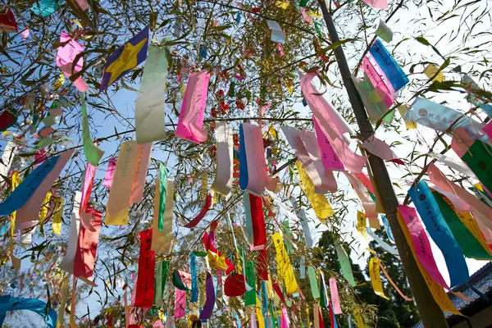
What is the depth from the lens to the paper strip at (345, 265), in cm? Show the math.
Edge pixels: (339, 244), (350, 285)
Real size parallel to the image plane ≈ 22.0 cm
Size in the image = √((350 - 339)² + (285 - 244)²) = 42 px
Focal length ≈ 330 px
Depth = focal length × real size / size in the image = 330 × 22.0 / 42 = 172.9 cm
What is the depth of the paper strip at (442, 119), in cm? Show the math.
Edge pixels: (408, 110), (487, 139)
Real size parallel to the image plane ≈ 24.7 cm
Size in the image = √((487 - 408)² + (139 - 110)²) = 84 px
Depth = focal length × real size / size in the image = 330 × 24.7 / 84 = 97.0 cm
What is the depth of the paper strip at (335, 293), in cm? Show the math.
Edge pixels: (331, 277), (338, 314)
Real size parallel to the image plane ≈ 24.0 cm
Size in the image = √((338 - 331)² + (314 - 277)²) = 38 px
Depth = focal length × real size / size in the image = 330 × 24.0 / 38 = 208.4 cm
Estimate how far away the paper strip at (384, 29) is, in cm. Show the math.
Edge pixels: (376, 26), (393, 37)
Real size parallel to the image plane ≈ 7.4 cm
Size in the image = √((393 - 376)² + (37 - 26)²) = 20 px
Depth = focal length × real size / size in the image = 330 × 7.4 / 20 = 122.1 cm
